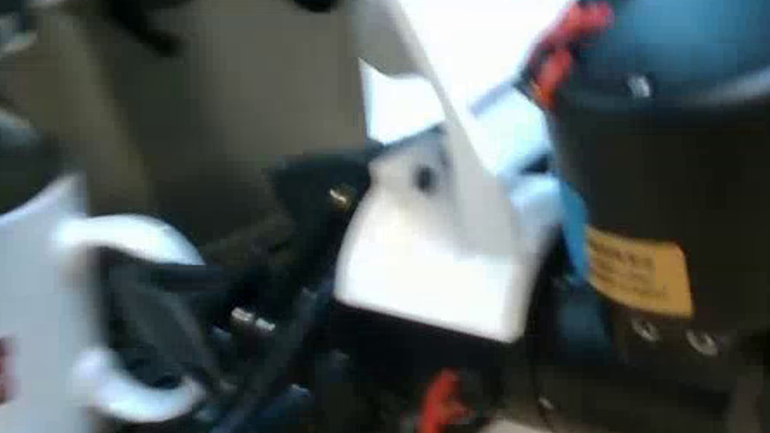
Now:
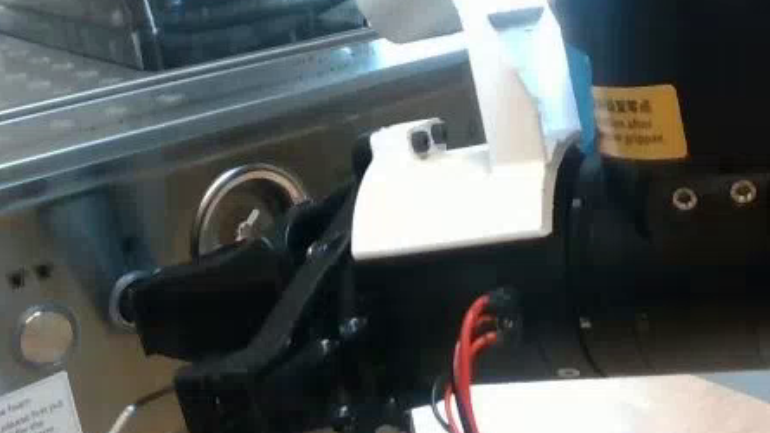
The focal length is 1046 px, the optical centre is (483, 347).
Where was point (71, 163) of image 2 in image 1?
out of view
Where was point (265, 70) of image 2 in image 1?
out of view
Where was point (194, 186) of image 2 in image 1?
out of view
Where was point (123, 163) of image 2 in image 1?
out of view
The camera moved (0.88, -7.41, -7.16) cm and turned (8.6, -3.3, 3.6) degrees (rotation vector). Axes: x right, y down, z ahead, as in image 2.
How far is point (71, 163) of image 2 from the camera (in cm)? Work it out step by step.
Match in image 1: out of view, so can't triangulate
Estimated depth ≈ 29.2 cm
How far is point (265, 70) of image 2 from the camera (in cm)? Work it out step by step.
Match in image 1: out of view, so can't triangulate
Estimated depth ≈ 34.7 cm
